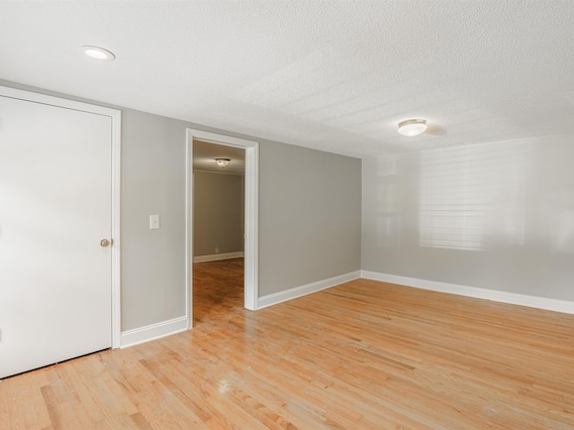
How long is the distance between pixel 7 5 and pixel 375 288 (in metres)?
5.03

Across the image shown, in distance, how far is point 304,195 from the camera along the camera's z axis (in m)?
4.70

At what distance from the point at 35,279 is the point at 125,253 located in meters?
0.67

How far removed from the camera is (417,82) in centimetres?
229

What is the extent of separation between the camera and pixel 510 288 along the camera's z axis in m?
4.23

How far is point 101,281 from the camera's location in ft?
9.29

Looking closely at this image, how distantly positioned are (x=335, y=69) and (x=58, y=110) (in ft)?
7.52

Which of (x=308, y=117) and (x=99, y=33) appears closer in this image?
(x=99, y=33)

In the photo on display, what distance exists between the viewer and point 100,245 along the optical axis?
2.82 metres

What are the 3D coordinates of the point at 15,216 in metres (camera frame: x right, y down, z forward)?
(-2.08, 0.01, 2.42)

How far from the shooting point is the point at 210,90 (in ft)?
8.19

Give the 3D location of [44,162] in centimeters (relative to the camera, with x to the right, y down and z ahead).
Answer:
(-196, -43, 254)

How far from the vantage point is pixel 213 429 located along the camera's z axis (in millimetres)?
1825

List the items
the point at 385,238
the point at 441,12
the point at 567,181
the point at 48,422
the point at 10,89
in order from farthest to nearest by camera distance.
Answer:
the point at 385,238 > the point at 567,181 > the point at 10,89 > the point at 48,422 > the point at 441,12

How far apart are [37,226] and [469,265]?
5.22 metres

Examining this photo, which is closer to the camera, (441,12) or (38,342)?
(441,12)

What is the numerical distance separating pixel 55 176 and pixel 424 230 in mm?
4880

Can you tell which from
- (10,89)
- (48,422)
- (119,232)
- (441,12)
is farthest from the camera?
(119,232)

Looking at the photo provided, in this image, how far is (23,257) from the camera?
2.45 meters

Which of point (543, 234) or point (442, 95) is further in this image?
point (543, 234)

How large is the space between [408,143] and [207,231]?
17.5 ft

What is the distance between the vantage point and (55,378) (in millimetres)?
2408

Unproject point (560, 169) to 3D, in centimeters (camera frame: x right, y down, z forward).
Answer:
(350, -59, 387)
